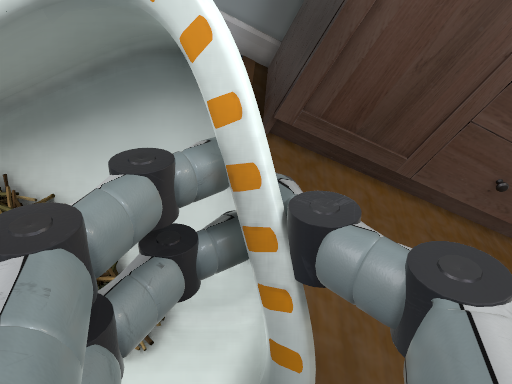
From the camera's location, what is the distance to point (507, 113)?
1.074 meters

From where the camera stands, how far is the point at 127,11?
0.427 ft

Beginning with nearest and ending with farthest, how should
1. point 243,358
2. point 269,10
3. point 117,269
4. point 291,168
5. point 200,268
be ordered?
point 200,268 → point 243,358 → point 117,269 → point 291,168 → point 269,10

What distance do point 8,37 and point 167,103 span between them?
0.062 m

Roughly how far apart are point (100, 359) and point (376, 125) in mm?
1133

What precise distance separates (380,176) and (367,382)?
2.171 ft

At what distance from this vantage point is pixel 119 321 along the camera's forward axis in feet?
0.296

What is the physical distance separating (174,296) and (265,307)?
0.088ft

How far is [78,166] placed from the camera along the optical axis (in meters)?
0.220

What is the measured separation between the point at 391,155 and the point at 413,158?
0.064m

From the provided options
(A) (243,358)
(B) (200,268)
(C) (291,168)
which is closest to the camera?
(B) (200,268)

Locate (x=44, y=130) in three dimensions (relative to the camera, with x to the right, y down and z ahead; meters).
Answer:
(-0.114, -0.033, 0.226)

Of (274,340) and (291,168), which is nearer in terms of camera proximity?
(274,340)

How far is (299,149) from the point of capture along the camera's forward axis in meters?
1.217

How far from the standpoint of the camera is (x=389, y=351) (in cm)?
88.0

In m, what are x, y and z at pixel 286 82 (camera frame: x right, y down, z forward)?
(0.083, -0.297, 1.135)

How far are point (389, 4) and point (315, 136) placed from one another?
400 mm

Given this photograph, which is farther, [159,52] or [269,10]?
[269,10]

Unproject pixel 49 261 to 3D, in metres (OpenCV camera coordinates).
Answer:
(-0.033, 0.011, 0.067)

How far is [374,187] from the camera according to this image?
4.156 ft

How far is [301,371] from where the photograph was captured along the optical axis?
11.5 cm

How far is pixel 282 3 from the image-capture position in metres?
1.317

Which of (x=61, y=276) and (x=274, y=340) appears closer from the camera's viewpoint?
(x=61, y=276)
